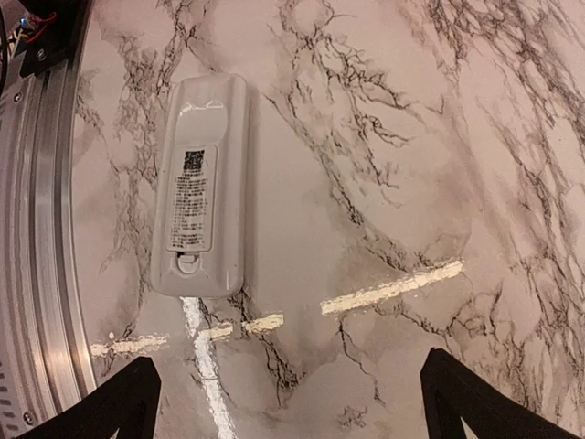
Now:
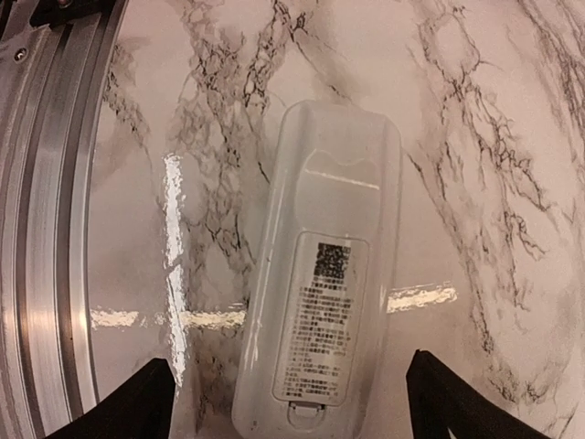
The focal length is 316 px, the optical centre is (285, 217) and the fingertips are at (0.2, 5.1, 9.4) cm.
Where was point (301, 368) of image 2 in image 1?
[180, 227]
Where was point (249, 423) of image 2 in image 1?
[157, 277]
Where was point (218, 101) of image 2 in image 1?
[142, 95]
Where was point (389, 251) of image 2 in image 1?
[237, 150]
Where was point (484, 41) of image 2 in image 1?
[340, 1]
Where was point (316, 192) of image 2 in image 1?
[185, 125]
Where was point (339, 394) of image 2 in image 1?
[205, 242]
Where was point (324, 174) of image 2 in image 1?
[190, 114]
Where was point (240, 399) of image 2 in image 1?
[153, 262]
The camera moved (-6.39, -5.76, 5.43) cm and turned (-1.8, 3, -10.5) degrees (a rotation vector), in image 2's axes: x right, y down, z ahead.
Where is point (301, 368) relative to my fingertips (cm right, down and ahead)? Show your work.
In image 1: (180, 227)
Lens distortion: large, but it has little effect on this depth
With the camera's turn undone = (180, 227) rotated by (1.8, -3, 10.5) degrees = (162, 196)
Parallax in y = 196 - 368 = -172 px
Pixels from centre = 196 - 217 = -21 px
Depth = (focal length * move down - pixels from centre * move ahead) / parallax = (316 * (-5.76) - (-21) * 5.43) / (-172) = (-1820.16 - (-114.03)) / (-172) = -1706.13 / (-172) = 9.9 cm
Right of the camera ≈ 0.6 cm
Down from the camera ≈ 5.2 cm
Offset = (right, down, depth) - fingertips = (0.6, 5.2, 9.9) - (0.2, 5.1, 9.4) = (0.4, 0.1, 0.5) cm
Between the fingers? yes
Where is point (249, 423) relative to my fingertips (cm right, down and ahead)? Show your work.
In image 1: (157, 277)
Lens distortion: too large to triangulate
Depth by eye ≈ 9.2 cm
Right of the camera ≈ -1.2 cm
Down from the camera ≈ 7.1 cm
Offset = (right, down, depth) - fingertips = (-1.2, 7.1, 9.2) - (0.2, 5.1, 9.4) = (-1.4, 2.0, -0.2) cm
Between the fingers? maybe
